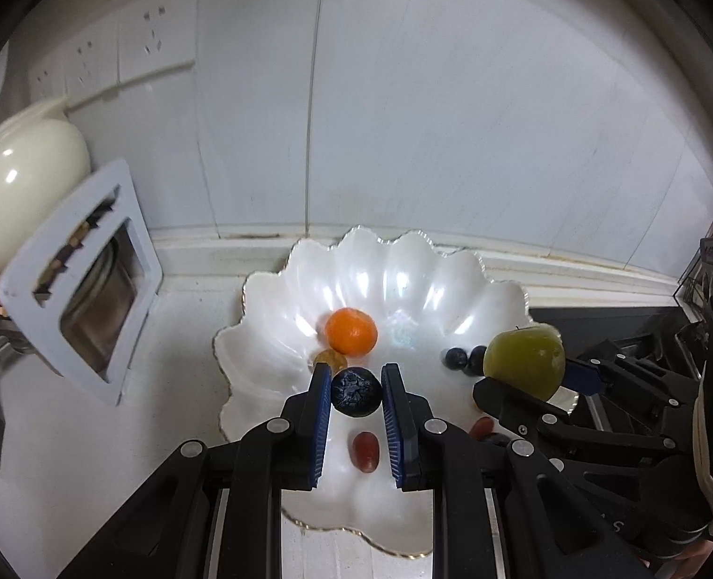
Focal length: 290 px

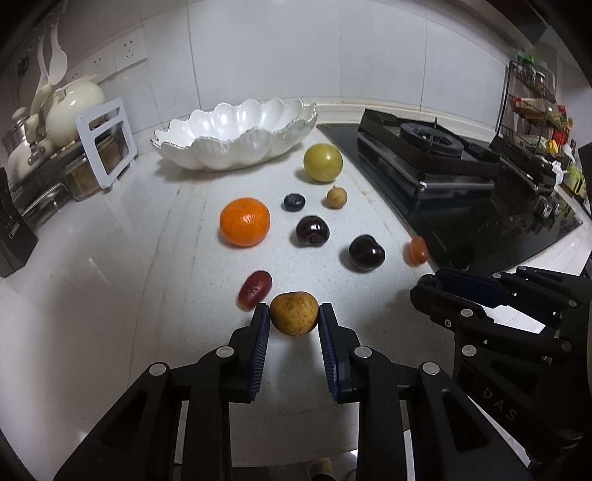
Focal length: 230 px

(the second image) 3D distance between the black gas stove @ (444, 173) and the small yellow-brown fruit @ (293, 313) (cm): 27.6
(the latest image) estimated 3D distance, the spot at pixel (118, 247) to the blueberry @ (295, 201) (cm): 21.5
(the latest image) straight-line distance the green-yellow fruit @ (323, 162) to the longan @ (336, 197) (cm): 5.2
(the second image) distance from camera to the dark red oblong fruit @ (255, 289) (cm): 15.4
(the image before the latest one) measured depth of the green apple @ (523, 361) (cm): 12.4
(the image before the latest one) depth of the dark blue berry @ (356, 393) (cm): 10.8
